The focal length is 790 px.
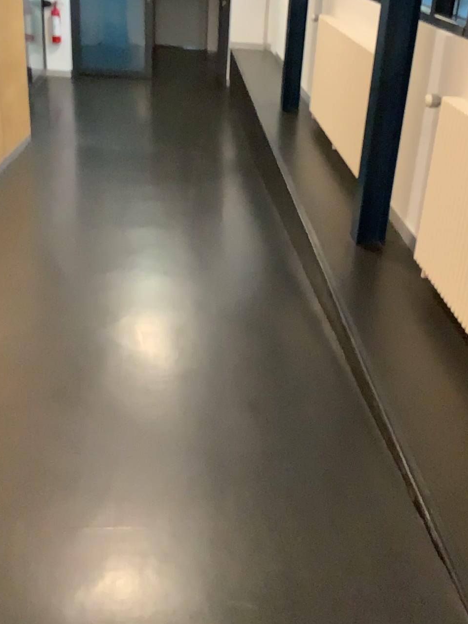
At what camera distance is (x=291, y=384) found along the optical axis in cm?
299

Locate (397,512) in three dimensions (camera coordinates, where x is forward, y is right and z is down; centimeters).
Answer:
(225, 47, 58)

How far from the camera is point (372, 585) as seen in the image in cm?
195

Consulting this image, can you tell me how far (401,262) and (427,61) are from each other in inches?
39.6

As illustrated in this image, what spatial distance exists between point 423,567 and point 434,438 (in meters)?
0.57

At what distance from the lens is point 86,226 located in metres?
4.79

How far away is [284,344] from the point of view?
10.9ft

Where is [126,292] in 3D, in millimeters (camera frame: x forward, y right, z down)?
(3800, -515, -95)

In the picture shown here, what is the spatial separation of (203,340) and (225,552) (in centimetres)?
137

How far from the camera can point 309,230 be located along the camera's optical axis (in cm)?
431

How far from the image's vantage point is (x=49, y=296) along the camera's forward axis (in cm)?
371

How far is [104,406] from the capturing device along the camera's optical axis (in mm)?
2765

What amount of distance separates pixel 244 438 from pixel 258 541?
54 cm

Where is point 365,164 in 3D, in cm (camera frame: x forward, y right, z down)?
(395, 66, -75)

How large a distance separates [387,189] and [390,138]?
0.26m

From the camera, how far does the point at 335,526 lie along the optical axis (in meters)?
2.18

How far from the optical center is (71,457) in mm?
2459
